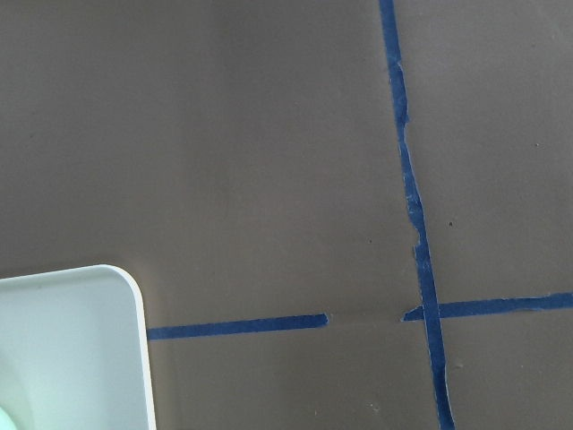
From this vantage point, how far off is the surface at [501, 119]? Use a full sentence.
The distance between the lens and the surface at [501, 119] is 27.9 centimetres.
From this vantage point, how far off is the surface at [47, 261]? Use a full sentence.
The distance between the lens and the surface at [47, 261] is 37.2 centimetres.
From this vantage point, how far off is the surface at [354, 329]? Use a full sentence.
The distance between the lens and the surface at [354, 329] is 29.8 centimetres.
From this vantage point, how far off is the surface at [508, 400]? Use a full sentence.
The distance between the lens and the surface at [508, 400] is 27.0 centimetres.
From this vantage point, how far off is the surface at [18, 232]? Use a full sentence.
The distance between the lens and the surface at [18, 232] is 38.2 centimetres.
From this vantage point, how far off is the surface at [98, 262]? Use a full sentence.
The distance between the lens and the surface at [98, 262] is 35.7 centimetres.
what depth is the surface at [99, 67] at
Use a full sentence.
By my estimate, the surface at [99, 67] is 36.7 centimetres from the camera.
